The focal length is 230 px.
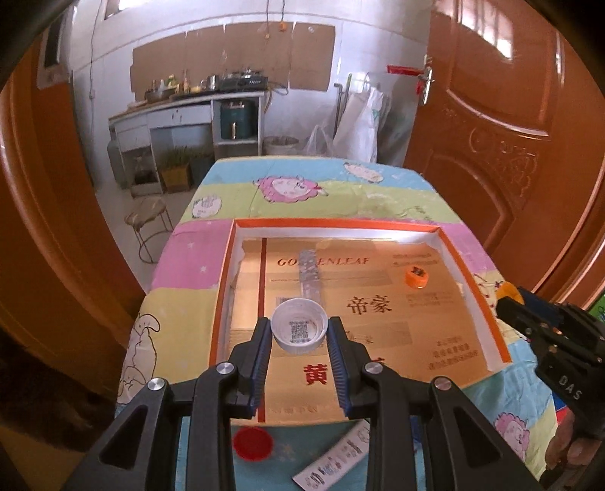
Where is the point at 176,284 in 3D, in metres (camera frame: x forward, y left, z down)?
(0.235, 0.141, 0.024)

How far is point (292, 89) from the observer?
1.496 metres

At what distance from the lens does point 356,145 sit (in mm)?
1245

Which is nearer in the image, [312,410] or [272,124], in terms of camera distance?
[312,410]

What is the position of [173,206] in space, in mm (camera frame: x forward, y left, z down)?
(1471, 920, -416)

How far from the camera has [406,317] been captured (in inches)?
8.82

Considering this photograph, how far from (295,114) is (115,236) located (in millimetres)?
1667

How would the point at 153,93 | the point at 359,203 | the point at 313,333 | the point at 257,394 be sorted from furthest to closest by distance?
the point at 153,93
the point at 359,203
the point at 313,333
the point at 257,394

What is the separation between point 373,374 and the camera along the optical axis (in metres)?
0.073

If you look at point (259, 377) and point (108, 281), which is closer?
point (259, 377)

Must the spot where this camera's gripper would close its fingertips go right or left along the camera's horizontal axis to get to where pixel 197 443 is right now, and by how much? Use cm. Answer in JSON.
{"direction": "left", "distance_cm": 2.8}

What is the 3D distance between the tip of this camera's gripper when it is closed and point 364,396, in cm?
6.7

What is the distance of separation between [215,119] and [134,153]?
2.455 feet

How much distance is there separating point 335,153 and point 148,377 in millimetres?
1466

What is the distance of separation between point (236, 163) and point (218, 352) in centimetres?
44.2

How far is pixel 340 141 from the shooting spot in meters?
1.348

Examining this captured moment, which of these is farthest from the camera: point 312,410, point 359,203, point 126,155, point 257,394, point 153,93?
point 126,155

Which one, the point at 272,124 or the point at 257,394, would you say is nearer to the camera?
the point at 257,394

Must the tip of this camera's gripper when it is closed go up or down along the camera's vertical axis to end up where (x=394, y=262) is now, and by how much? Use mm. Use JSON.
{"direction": "up", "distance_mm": 36}

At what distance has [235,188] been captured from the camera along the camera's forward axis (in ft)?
1.307

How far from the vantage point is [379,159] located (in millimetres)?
1434

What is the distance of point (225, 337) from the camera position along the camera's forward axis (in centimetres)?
19.8

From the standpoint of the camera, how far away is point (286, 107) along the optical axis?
1.585 m

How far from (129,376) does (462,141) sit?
0.984 meters

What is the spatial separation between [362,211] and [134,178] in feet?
6.558

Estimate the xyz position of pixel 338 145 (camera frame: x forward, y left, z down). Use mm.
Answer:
(1377, -251, -782)

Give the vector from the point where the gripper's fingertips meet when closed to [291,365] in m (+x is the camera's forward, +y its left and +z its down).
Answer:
(0.056, 0.007, 0.053)
